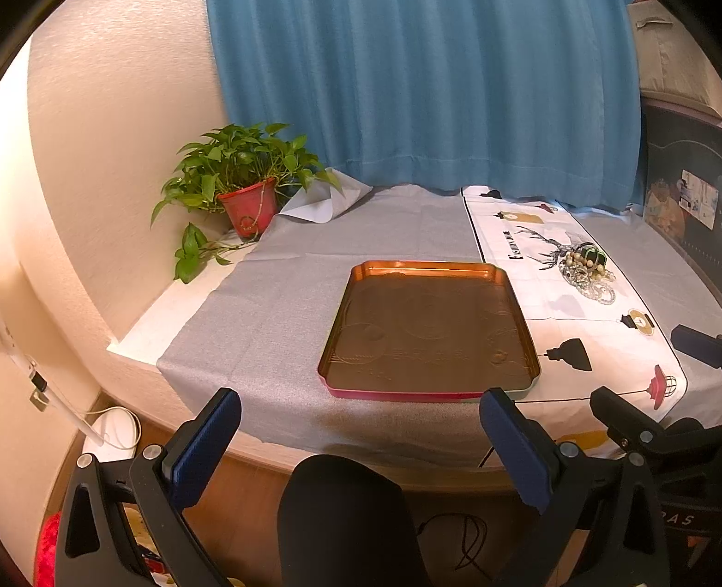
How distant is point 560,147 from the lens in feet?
1.802

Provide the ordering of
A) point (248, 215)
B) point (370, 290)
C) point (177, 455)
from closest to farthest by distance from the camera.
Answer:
point (177, 455) → point (370, 290) → point (248, 215)

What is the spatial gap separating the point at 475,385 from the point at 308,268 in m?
0.363

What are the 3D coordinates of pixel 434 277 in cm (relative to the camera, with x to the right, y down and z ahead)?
(11.8, -2.6, 44.8)

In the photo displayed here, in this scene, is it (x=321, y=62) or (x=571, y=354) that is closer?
(x=571, y=354)

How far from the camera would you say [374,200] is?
2.611 ft

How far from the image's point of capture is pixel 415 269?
0.465 metres

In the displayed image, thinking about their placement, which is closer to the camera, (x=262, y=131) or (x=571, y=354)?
(x=571, y=354)

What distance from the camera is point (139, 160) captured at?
1.413ft

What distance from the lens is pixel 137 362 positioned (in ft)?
1.256

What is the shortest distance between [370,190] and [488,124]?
392 mm

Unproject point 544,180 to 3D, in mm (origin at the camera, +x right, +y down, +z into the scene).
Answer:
(507, -320, 627)

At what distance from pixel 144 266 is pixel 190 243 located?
0.130 meters

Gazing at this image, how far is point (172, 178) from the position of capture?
536 millimetres

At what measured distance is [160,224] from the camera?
0.527m

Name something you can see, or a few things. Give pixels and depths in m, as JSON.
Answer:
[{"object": "empty orange metal tray", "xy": [429, 327], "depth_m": 0.360}, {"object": "blue curtain", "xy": [431, 85], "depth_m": 0.573}, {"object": "grey cloth", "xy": [279, 307], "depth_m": 0.438}, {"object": "potted plant", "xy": [244, 198], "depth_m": 0.592}]

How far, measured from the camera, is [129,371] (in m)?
0.436

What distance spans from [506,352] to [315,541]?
290 millimetres
